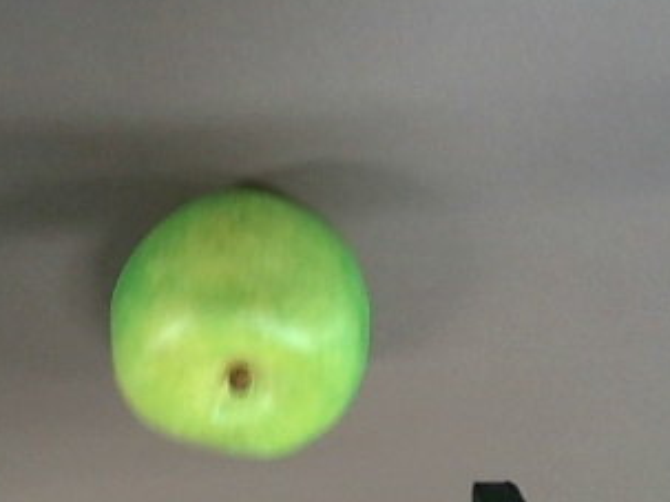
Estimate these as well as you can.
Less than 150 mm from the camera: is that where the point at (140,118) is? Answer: no
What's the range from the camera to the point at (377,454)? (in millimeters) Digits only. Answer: 349
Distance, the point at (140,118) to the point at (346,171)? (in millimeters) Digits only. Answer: 70
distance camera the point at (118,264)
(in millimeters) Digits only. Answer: 297
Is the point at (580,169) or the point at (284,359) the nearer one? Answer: point at (284,359)
